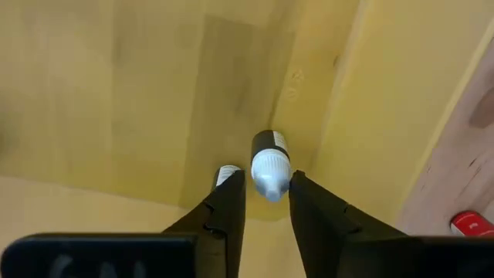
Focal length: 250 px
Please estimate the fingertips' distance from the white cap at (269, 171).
approx. 1.0 cm

